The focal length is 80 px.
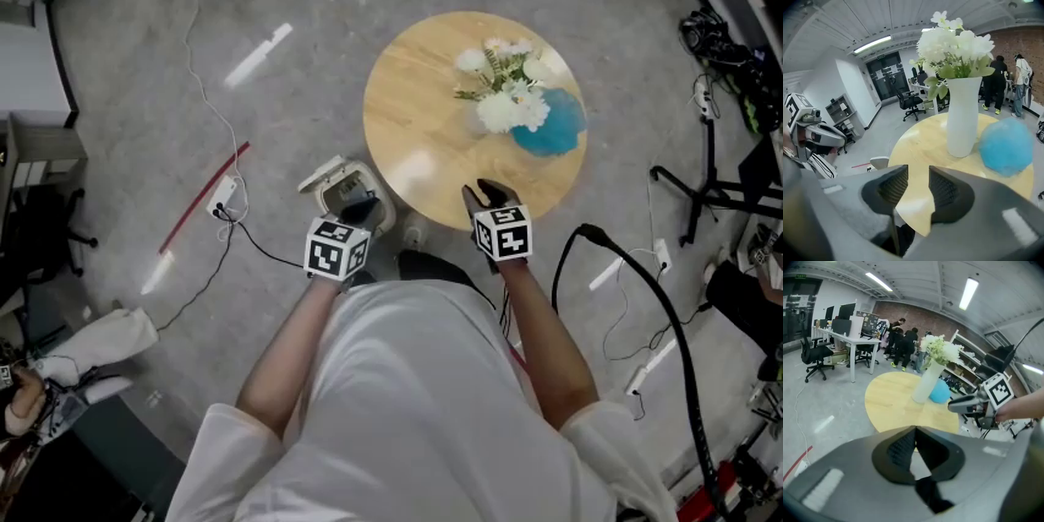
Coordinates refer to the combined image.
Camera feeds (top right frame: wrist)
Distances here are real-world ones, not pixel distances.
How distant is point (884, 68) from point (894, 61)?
58.8cm

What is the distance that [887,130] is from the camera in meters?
1.89

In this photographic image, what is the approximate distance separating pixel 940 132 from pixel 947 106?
2047mm

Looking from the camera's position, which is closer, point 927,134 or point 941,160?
point 941,160

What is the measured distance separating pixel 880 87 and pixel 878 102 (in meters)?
0.80

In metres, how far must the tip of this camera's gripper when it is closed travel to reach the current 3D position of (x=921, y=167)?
0.16

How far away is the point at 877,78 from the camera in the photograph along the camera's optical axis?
3309 mm

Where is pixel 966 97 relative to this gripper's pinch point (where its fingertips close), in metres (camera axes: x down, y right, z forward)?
(-0.115, 0.103, 0.017)

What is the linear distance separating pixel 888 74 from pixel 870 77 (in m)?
0.94

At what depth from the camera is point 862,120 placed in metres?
2.12

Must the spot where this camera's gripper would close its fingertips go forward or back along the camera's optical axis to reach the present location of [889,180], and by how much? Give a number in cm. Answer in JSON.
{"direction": "back", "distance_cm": 3.8}

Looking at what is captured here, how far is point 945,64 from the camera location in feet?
0.33

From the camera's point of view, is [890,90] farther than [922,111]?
Yes

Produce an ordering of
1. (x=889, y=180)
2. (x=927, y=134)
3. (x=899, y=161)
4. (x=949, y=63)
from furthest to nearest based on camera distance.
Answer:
(x=927, y=134), (x=899, y=161), (x=949, y=63), (x=889, y=180)

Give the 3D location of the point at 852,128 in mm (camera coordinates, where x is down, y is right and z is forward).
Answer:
(-54, -1640, 1806)

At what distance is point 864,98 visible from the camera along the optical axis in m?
2.41

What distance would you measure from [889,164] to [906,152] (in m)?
0.08

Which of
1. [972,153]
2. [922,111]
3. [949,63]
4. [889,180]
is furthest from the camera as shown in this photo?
[922,111]

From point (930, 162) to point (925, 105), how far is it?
2.14 meters

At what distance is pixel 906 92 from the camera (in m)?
3.95

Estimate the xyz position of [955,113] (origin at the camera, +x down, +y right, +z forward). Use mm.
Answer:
(-38, 97, 161)

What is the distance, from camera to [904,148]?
1.125 feet

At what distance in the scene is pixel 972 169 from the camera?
0.18 m

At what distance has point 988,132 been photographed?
0.614ft

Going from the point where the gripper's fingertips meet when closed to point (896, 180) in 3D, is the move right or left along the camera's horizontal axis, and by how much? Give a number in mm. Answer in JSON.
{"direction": "left", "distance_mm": 20}

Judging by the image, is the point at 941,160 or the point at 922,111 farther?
the point at 922,111

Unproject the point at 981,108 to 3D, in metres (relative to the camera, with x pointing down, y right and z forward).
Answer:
(-0.549, 1.727, 1.503)
